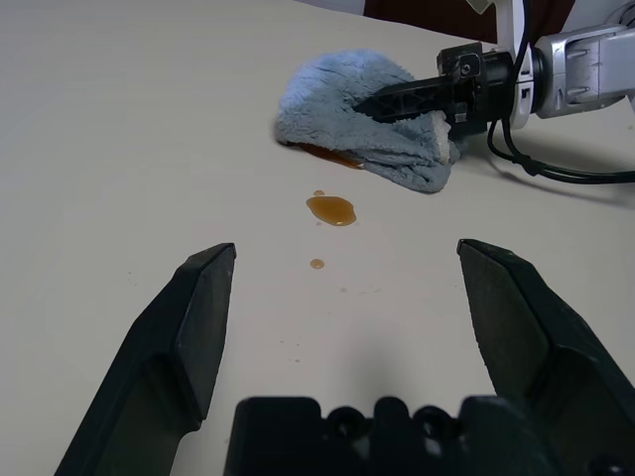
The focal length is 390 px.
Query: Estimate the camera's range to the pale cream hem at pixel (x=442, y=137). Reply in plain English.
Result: Its depth is about 31.1cm.
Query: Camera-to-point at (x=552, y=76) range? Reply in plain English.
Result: Estimated at 28.8cm.
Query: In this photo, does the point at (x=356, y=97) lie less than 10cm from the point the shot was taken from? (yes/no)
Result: No.
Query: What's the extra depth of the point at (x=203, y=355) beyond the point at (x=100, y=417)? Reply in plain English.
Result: Something like 2.9cm.
